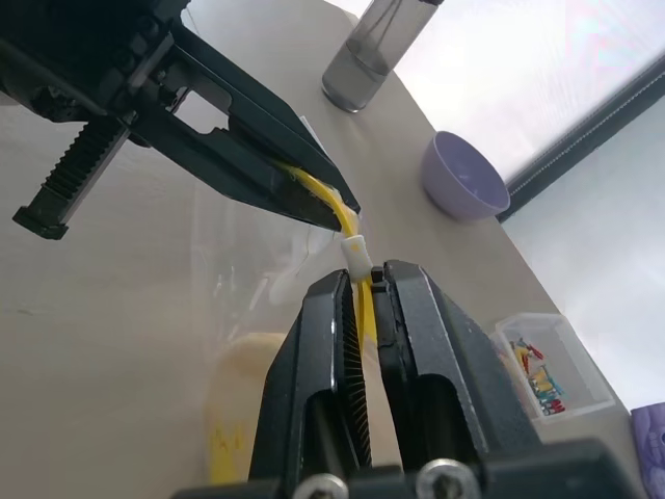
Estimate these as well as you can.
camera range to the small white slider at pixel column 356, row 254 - 9.8 centimetres
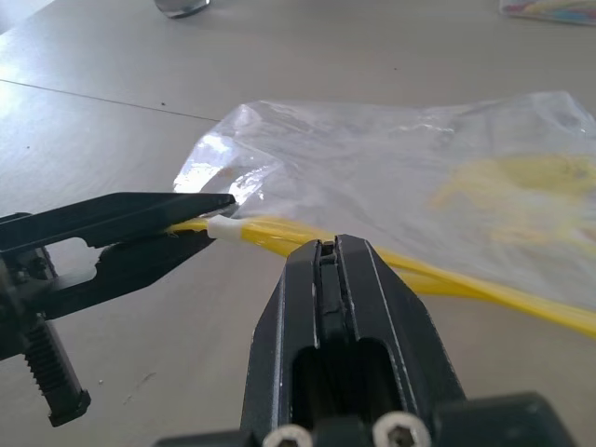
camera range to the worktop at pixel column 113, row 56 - 40.2 centimetres
